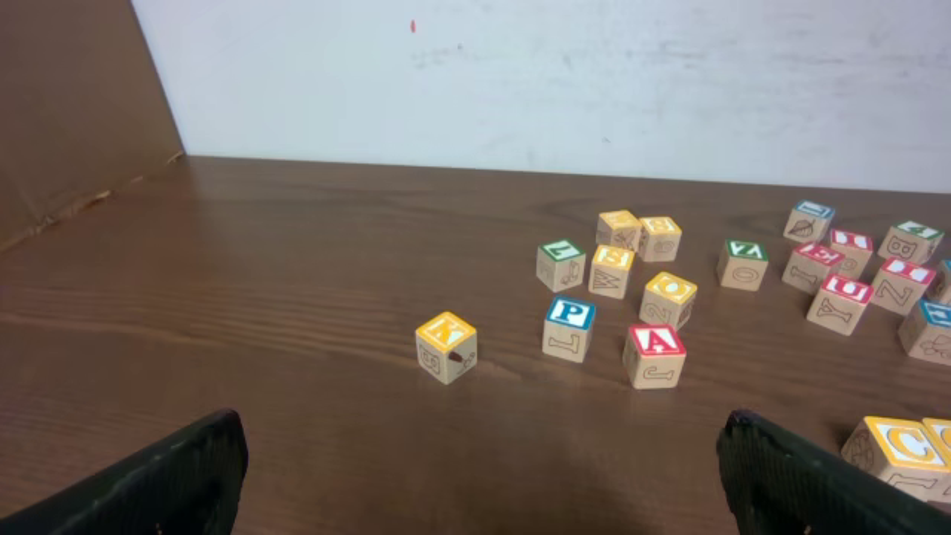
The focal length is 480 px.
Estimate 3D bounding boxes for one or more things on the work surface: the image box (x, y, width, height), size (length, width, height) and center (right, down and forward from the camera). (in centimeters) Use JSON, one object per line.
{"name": "wooden alphabet block", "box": [623, 325, 64, 64], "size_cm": [3.1, 2.5, 3.1], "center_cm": [11.5, 6.1, 31.4]}
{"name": "wooden alphabet block", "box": [416, 312, 61, 73], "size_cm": [3.1, 3.1, 3.1], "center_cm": [-2.0, 5.6, 32.5]}
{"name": "wooden alphabet block", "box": [542, 296, 54, 67], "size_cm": [3.2, 3.0, 3.1], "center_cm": [6.7, 4.5, 33.8]}

